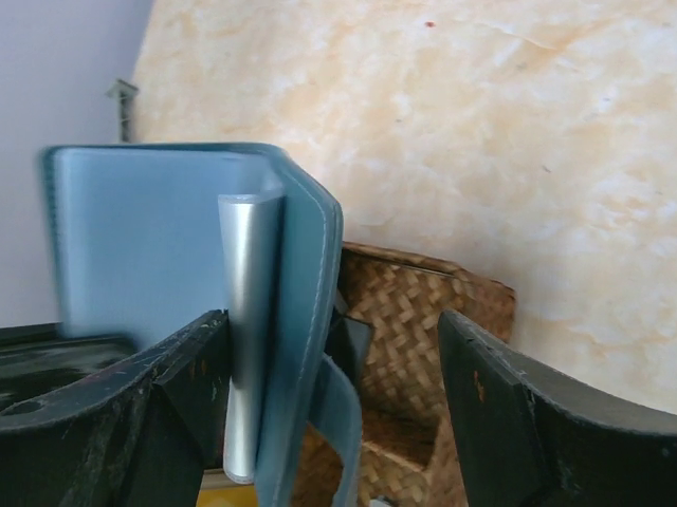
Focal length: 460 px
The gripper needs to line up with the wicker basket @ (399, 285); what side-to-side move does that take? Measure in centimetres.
right 5
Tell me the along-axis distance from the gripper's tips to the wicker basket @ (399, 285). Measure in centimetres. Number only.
13
